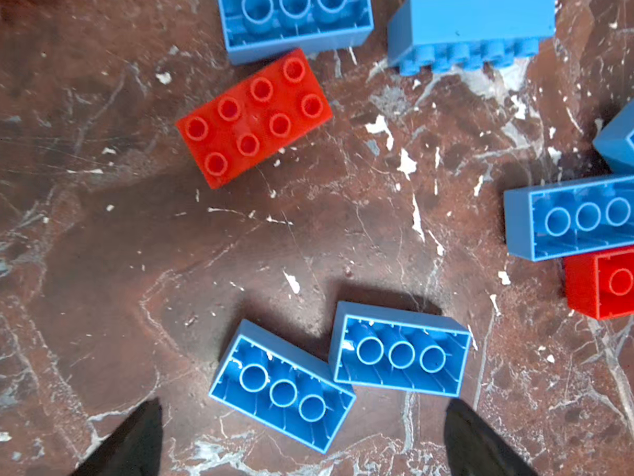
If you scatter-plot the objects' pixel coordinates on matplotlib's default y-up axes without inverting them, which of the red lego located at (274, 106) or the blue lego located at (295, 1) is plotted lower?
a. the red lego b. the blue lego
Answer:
b
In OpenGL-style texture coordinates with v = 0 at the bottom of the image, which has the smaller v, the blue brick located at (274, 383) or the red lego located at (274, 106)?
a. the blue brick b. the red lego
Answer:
a
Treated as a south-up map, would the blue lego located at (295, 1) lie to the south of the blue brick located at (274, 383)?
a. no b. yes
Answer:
b
